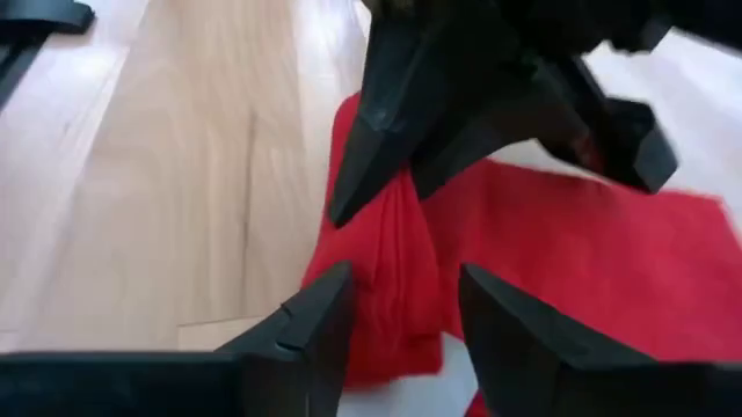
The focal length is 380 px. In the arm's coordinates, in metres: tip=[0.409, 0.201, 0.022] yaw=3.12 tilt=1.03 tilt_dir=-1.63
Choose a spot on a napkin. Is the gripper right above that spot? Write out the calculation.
Napkin: at (394, 284)
Where the gripper would land: (405, 283)
Error right in the picture ≈ -0.003 m
Error up in the picture ≈ -0.001 m
Picture right, in the arm's axes = (cos(yaw), sin(yaw)) = (cos(3.12), sin(3.12)) = (-1.000, 0.022)
Picture up, in the arm's axes = (-sin(yaw), cos(yaw)) = (-0.022, -1.000)
Move = error right × picture right + error up × picture up = -0.003 × (-1.000, 0.022) + (-0.001) × (-0.022, -1.000) = (0.003, 0.001) m
New position = tip + move = (0.409, 0.201) + (0.003, 0.001) = (0.412, 0.202) m
Distance to move = √(0.003² + 0.001²) = 0.003 m
Lined up (within 0.02 m)? 0.003 < 0.02, so yes
